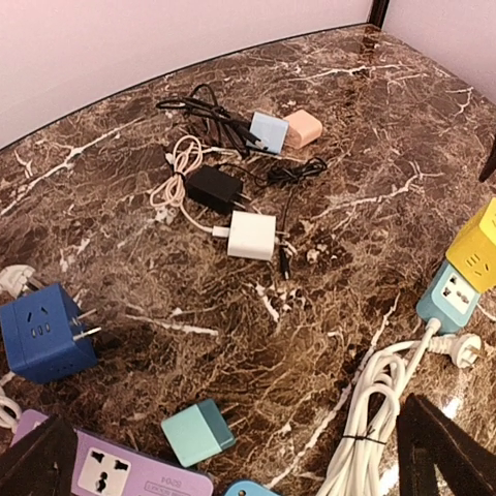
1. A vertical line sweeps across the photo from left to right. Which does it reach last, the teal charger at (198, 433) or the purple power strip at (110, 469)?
the teal charger
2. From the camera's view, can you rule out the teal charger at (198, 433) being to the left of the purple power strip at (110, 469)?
yes
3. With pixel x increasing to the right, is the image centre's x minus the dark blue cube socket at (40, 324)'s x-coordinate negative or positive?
positive
